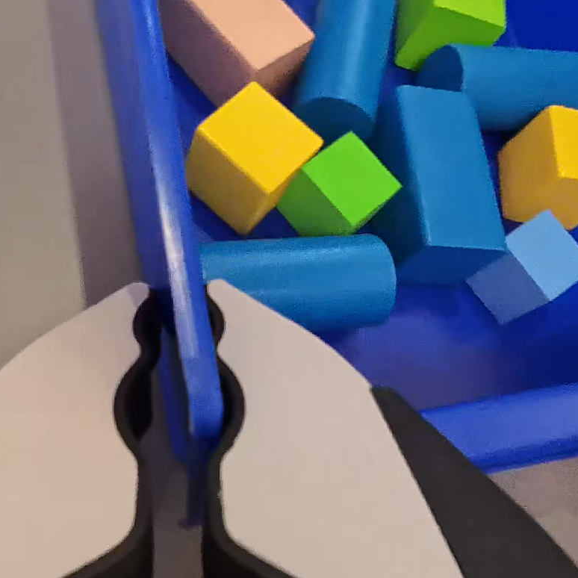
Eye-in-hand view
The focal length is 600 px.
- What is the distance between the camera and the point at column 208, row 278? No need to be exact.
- The depth is 0.17 metres.
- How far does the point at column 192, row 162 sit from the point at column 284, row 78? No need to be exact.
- ~0.05 metres
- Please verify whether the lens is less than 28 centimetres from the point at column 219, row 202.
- Yes
